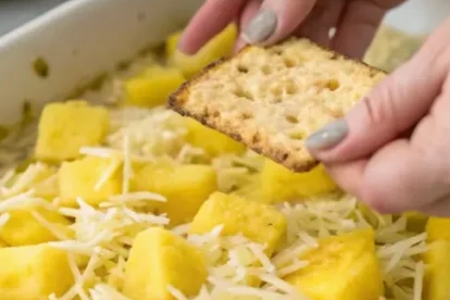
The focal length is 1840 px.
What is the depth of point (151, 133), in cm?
66.6
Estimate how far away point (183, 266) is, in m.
0.583
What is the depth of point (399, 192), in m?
0.537
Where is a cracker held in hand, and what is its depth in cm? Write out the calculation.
Location: (277, 98)
Edge pixels: (175, 109), (375, 84)
Apparent span = sqrt((375 - 175)**2 + (109 - 84)**2) = 202 px
True span ~ 6.9 cm
Distance = focal length * true span / apparent span = 1840 * 6.9 / 202 = 62.9 cm
